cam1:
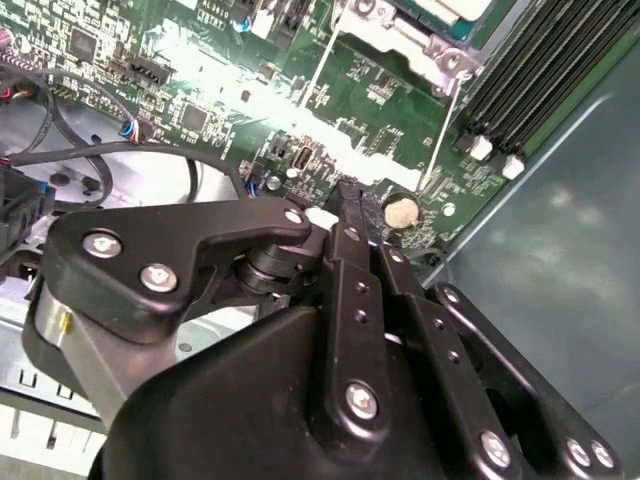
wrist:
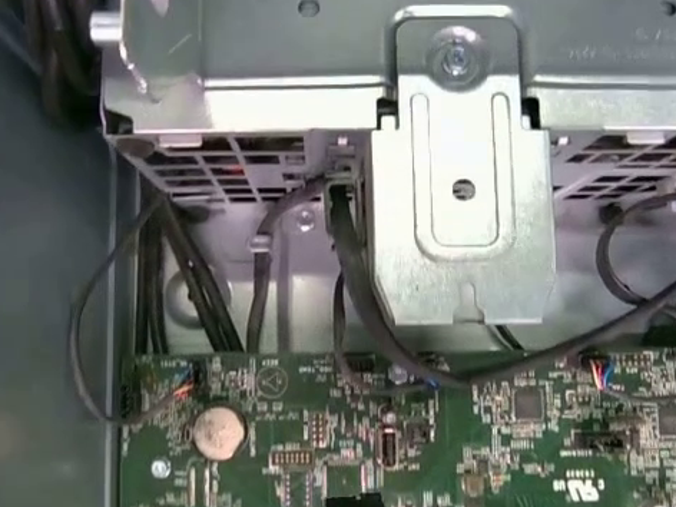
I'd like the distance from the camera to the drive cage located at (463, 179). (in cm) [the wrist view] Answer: About 15.4 centimeters from the camera.
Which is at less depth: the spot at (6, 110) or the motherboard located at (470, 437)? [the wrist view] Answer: The spot at (6, 110) is closest.
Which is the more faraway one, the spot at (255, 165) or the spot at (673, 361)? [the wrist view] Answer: The spot at (673, 361) is further.
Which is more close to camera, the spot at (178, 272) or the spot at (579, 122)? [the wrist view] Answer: It looks like the spot at (579, 122) is nearer.
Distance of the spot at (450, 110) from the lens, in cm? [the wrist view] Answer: Looks like 15.7 centimeters.
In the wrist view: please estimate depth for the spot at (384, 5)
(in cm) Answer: 16.1 centimeters.
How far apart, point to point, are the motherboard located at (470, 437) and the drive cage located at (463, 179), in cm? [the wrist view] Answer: Around 11.7 centimeters, point to point.
